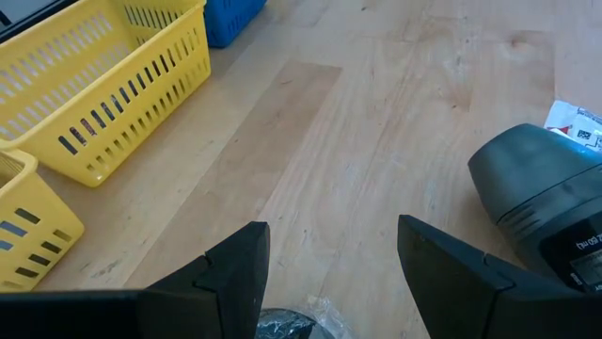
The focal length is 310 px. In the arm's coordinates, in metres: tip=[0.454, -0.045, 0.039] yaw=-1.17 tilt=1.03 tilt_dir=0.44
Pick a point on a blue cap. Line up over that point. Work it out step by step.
Blue cap: at (536, 189)
Where the gripper would land: (332, 265)
Offset right in the image ~ 0.075 m
Offset up in the image ~ 0.010 m
Image right, in the arm's axes = (cos(yaw), sin(yaw)) = (cos(-1.17), sin(-1.17)) = (0.390, -0.921)
Image up, in the arm's axes = (-sin(yaw), cos(yaw)) = (0.921, 0.390)
Move = offset right * image right + offset up * image up = 0.075 * (0.390, -0.921) + 0.010 * (0.921, 0.390) = (0.038, -0.065) m
Goal = tip + move = (0.454, -0.045) + (0.038, -0.065) = (0.492, -0.110) m
Length of the move = sqrt(0.038**2 + (-0.065)**2) = 0.075 m
Lined up before the move (within 0.02 m)? 0.075 >= 0.02, so no
